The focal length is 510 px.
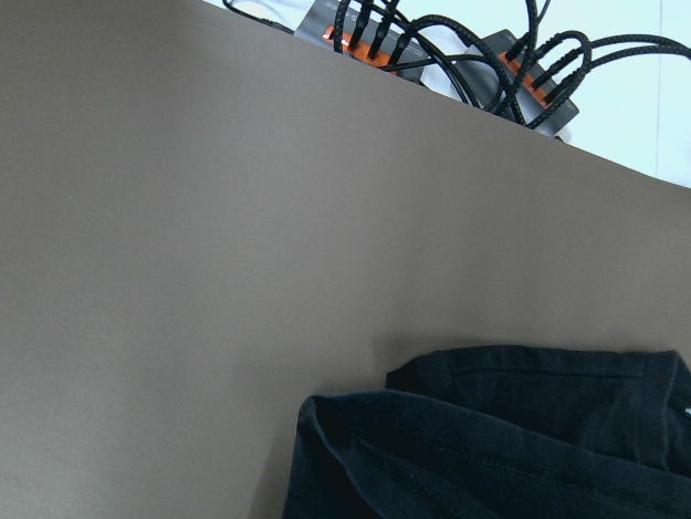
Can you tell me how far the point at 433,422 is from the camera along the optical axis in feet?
0.84

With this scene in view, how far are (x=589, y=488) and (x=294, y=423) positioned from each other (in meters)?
0.16

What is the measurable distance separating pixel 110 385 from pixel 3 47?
0.18m

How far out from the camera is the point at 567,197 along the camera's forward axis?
32.7cm

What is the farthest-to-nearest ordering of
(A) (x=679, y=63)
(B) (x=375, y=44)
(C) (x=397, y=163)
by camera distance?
(A) (x=679, y=63), (B) (x=375, y=44), (C) (x=397, y=163)

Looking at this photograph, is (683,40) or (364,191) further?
(683,40)

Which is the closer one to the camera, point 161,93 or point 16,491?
point 16,491

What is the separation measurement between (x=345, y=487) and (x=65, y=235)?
17.7 cm

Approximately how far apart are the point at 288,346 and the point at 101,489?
10.1cm

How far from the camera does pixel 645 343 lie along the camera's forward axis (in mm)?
311

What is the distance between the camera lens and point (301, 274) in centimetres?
26.8

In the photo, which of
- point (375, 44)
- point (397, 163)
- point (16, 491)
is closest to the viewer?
point (16, 491)

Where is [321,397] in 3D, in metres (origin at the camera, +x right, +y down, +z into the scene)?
(-0.012, 0.068, 0.252)

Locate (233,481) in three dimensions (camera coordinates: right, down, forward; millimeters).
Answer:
(-51, 101, 232)

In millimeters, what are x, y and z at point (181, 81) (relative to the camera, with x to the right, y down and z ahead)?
(-89, -97, 280)

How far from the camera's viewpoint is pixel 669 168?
18.31 inches

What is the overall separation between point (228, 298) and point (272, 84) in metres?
0.13

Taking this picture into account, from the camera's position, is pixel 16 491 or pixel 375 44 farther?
pixel 375 44

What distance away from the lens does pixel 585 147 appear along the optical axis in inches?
17.38

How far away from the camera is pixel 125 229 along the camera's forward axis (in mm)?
251

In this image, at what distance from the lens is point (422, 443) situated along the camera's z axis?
0.842 feet

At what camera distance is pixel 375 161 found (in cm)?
29.8

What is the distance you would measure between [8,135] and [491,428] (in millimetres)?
281
